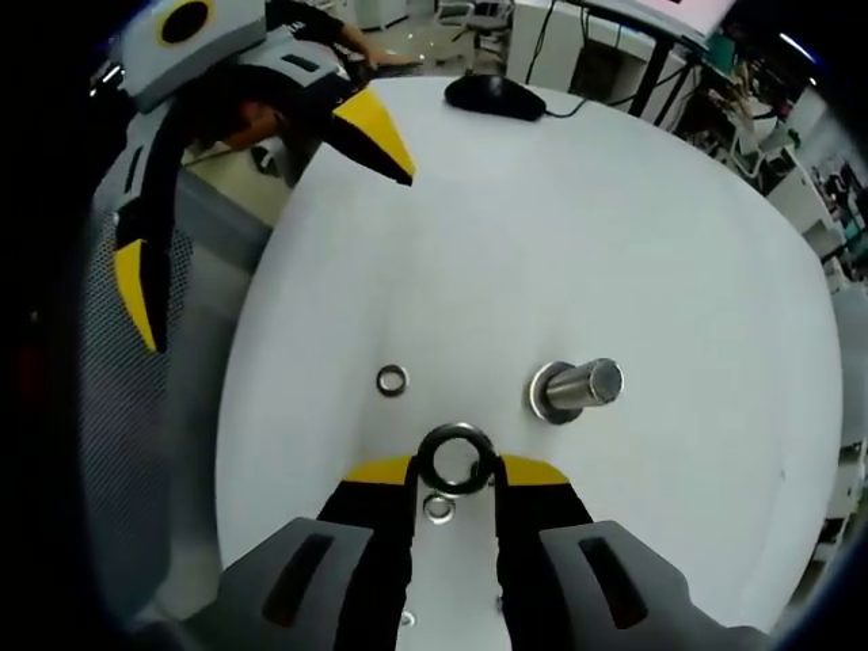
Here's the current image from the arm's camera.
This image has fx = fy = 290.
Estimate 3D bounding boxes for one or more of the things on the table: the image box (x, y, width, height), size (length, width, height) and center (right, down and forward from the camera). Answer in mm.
1. metal cylinder: [544, 358, 80, 53]; [19, 18, 68]; [66, 32, 126] mm

